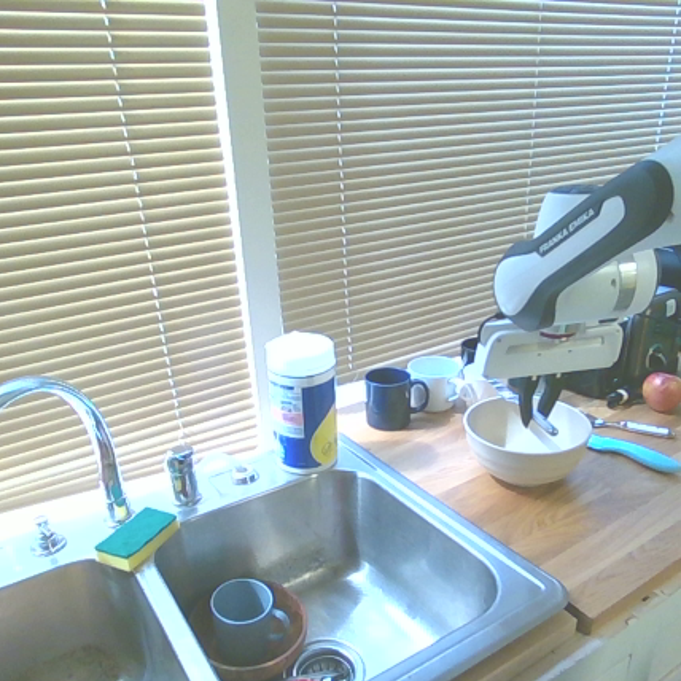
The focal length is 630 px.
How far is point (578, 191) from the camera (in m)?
0.72
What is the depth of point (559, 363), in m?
0.86
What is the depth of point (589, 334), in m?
0.84
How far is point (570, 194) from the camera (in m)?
0.72
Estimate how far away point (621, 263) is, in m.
0.67
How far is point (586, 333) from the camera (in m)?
0.83
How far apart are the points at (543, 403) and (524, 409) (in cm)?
2.9
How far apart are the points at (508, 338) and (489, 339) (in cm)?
2.5
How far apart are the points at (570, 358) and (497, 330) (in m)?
0.12
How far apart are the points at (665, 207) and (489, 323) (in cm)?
33.4
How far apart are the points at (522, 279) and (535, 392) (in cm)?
27.6
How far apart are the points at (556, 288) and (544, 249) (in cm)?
4.1
